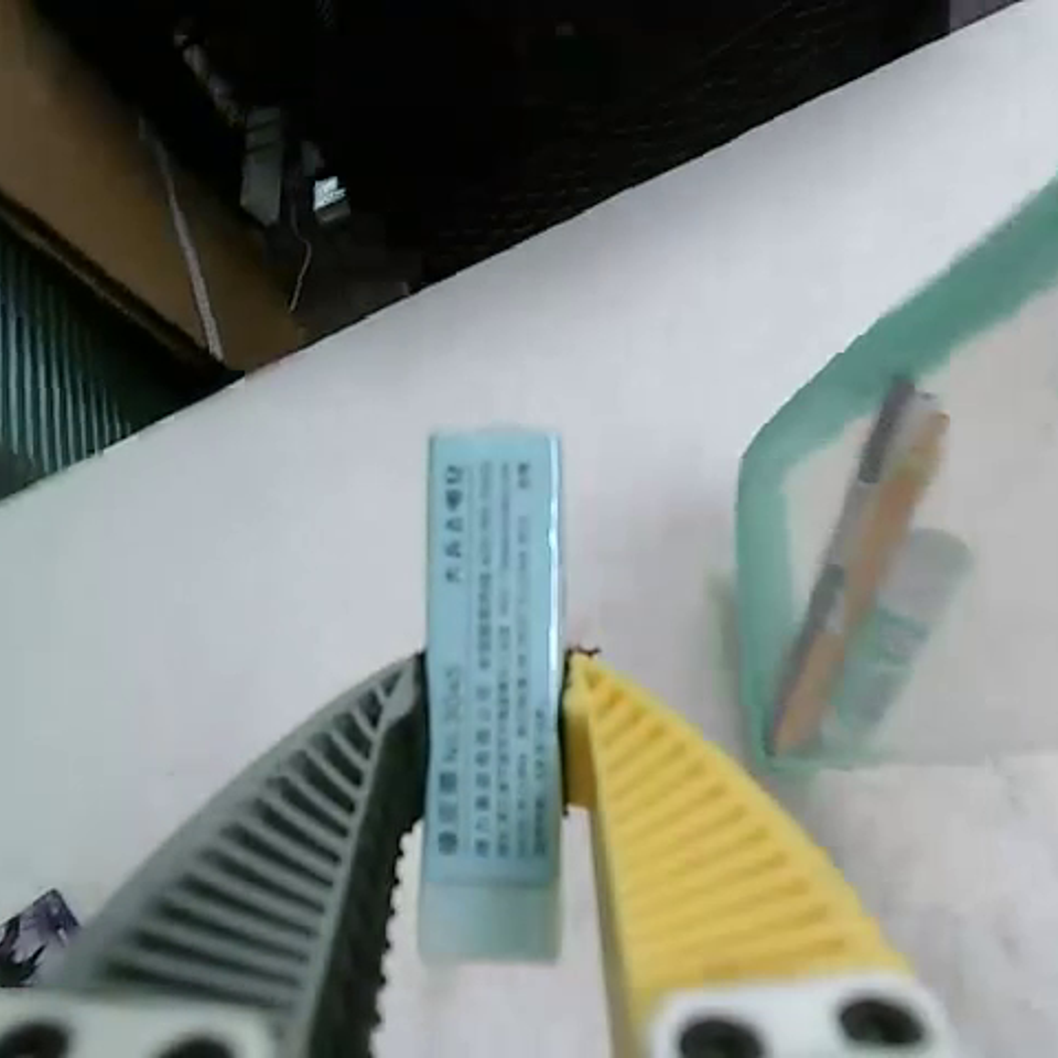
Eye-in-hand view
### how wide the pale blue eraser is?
0.017 metres

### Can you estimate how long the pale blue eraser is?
0.067 metres

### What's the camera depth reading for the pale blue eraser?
0.132 metres

